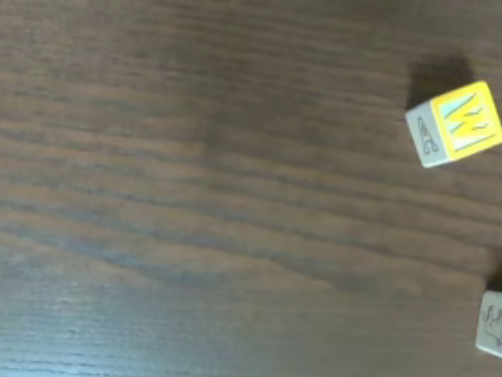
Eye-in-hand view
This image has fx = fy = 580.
Operator: Depth to the yellow block, please.
Robot: 26.5 centimeters.
Operator: Do you know how wide the yellow block is?
Robot: 2.7 centimeters.
